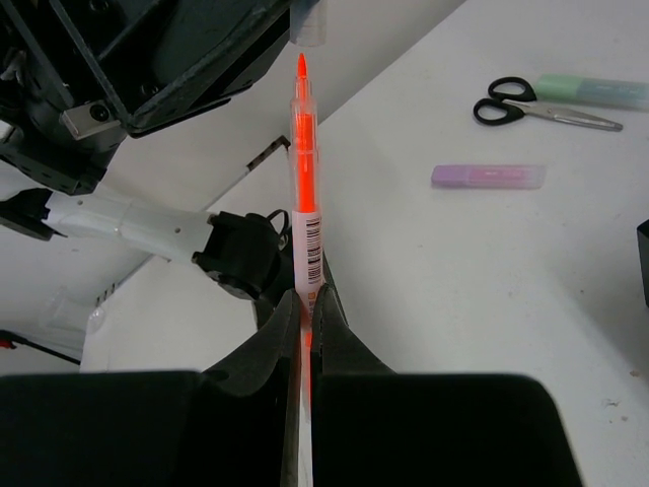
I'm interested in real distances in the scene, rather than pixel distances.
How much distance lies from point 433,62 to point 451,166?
214 millimetres

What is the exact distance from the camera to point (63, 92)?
14.5 cm

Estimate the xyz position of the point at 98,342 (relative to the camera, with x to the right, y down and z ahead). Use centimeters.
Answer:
(-47.8, 20.2, 83.5)

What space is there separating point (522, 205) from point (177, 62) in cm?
36.1

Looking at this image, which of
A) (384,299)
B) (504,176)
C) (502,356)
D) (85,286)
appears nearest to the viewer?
(502,356)

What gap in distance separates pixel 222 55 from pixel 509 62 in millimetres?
480

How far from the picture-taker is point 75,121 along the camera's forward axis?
13.8 centimetres

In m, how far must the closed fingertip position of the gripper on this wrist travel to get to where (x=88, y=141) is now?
0.177

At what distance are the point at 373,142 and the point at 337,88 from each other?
0.557 feet

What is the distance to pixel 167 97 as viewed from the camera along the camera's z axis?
0.427 feet

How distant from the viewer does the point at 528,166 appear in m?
0.398

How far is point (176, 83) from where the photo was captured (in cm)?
12.5

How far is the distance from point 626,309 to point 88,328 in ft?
3.166

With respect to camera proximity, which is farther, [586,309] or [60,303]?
[60,303]

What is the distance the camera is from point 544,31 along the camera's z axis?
0.474 meters

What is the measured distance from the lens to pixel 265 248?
436 millimetres

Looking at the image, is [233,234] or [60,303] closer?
[233,234]

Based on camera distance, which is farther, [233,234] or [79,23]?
[233,234]

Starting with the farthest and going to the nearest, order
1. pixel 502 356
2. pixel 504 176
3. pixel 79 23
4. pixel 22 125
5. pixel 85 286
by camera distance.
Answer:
pixel 85 286 → pixel 504 176 → pixel 502 356 → pixel 22 125 → pixel 79 23

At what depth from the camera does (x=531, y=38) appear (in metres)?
0.481

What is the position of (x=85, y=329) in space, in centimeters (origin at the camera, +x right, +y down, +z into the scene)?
(-53.8, 18.5, 88.6)

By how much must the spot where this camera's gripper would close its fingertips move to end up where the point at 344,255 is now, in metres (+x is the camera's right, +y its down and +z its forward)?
(0.028, -0.008, 0.365)

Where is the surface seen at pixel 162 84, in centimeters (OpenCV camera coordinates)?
(-5.7, -5.6, 13.7)

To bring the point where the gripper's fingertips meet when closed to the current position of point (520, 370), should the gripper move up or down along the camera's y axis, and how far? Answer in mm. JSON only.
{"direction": "down", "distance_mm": 85}

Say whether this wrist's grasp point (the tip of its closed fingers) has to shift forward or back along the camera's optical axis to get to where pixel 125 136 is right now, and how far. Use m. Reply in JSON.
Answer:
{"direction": "forward", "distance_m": 0.092}

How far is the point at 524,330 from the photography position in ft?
1.130

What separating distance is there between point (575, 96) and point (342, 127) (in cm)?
33.2
